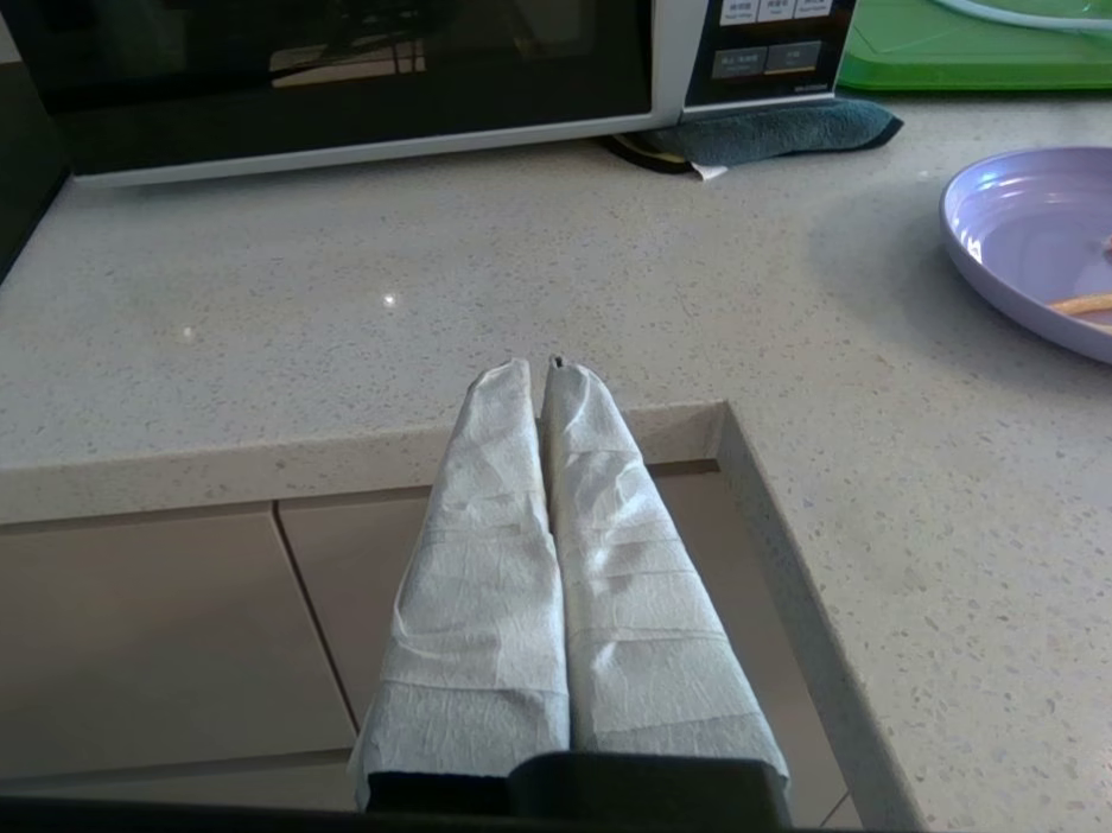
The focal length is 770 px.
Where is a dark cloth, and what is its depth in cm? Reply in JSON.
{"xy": [763, 128], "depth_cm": 47.9}
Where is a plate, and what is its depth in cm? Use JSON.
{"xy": [1086, 254], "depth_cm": 38.7}
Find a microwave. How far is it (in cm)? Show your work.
Position in the image: (336, 82)
Opposite edges: (37, 93), (833, 93)
Size in pixels = 833 − 37 = 796 px
Real size ≈ 47.5 cm
Depth = focal length × real size / size in pixels = 770 × 47.5 / 796 = 45.9 cm
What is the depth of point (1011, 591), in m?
0.26
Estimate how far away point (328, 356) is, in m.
0.38
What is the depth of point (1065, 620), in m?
0.25
